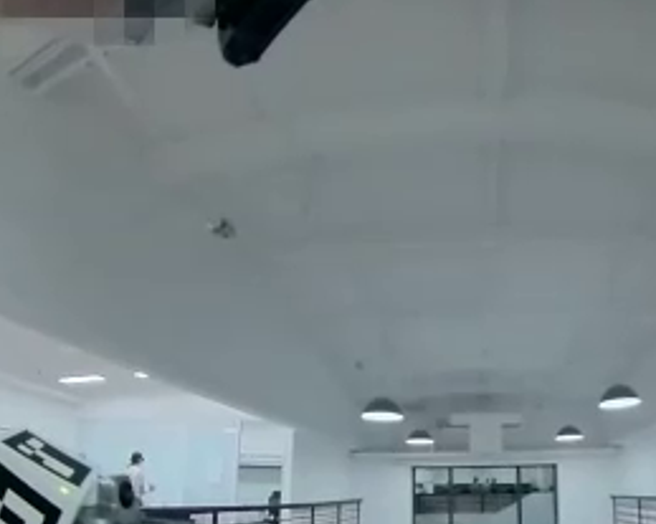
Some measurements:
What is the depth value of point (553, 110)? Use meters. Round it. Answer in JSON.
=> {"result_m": 2.38}
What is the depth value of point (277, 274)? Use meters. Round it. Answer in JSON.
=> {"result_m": 4.59}
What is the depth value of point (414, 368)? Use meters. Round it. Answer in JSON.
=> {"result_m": 6.09}
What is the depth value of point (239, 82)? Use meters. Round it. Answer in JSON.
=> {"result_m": 2.74}
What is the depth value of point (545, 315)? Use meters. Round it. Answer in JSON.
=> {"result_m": 4.31}
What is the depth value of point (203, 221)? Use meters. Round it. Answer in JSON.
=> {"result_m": 3.99}
